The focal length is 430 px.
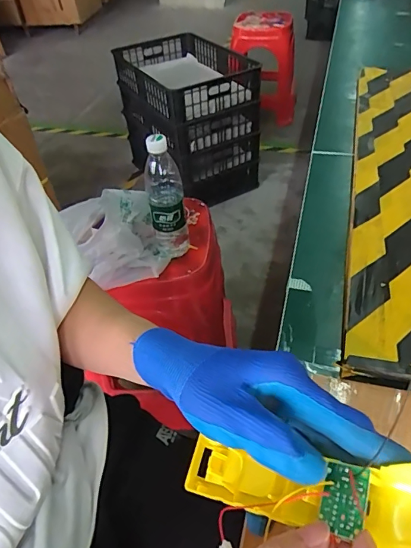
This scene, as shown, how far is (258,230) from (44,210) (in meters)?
1.495

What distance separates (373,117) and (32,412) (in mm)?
705

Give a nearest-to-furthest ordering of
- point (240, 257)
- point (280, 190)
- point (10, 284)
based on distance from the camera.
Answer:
point (10, 284) < point (240, 257) < point (280, 190)

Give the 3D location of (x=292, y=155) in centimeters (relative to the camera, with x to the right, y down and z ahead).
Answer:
(45.9, -62.5, 226.5)

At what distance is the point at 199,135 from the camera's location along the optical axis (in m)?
1.711

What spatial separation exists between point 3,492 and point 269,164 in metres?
2.048

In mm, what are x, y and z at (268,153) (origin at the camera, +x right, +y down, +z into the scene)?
(336, -649, 2305)

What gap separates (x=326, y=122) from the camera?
801 millimetres

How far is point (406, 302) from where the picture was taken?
437mm

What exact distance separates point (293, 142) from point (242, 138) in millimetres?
664

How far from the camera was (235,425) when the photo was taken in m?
0.247

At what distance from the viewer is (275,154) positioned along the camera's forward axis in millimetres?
2282

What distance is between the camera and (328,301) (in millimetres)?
468

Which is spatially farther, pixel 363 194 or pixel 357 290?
pixel 363 194

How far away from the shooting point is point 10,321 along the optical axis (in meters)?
0.331

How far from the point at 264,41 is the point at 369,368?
236.0cm

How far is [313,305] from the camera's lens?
1.536 feet

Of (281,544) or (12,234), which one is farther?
(12,234)

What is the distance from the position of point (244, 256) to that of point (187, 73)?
1019 millimetres

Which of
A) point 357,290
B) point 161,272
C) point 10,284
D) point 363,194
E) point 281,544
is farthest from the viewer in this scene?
point 161,272

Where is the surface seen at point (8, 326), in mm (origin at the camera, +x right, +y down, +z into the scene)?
(-151, 40, 328)

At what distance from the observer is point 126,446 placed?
0.480 metres
